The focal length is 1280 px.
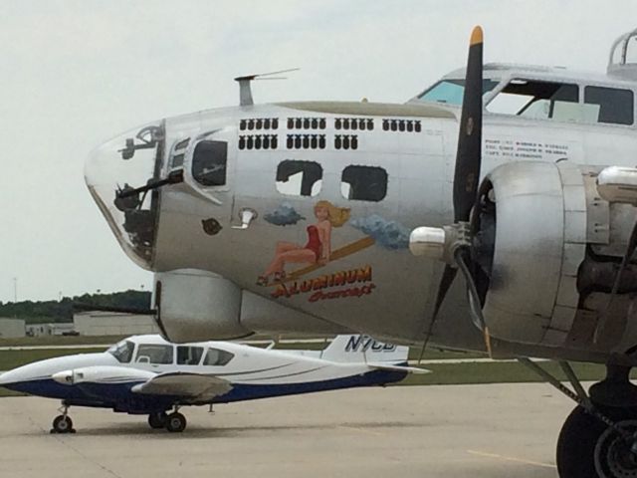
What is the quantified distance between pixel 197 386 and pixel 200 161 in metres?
14.6

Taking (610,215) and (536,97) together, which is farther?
(536,97)

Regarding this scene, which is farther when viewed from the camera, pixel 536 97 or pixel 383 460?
pixel 383 460

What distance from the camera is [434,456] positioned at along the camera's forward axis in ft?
62.8

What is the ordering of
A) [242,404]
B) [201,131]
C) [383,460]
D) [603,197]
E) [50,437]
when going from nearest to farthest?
1. [603,197]
2. [201,131]
3. [383,460]
4. [50,437]
5. [242,404]

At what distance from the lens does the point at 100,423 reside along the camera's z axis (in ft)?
88.9

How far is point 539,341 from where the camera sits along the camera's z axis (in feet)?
32.9

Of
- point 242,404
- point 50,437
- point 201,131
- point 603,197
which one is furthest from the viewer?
point 242,404

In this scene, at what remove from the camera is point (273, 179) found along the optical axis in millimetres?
11086

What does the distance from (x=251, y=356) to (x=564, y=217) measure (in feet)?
55.7

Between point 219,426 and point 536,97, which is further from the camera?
point 219,426

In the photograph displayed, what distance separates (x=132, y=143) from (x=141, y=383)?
46.8ft

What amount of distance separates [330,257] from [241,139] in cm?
129

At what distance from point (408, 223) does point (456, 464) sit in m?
7.67

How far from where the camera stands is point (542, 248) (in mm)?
9773

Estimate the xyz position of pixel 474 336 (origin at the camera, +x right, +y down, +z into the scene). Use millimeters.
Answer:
(1414, 881, 11625)

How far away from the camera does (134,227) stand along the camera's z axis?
11.2 metres

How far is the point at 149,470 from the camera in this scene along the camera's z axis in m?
17.6

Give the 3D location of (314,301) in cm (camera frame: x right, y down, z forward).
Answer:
(-4, 55, 1134)

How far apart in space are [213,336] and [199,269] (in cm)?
67

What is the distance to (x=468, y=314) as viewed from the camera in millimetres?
11430

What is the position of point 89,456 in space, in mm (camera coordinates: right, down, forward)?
(-3555, 3370, 19844)

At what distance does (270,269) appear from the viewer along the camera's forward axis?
11.2 m
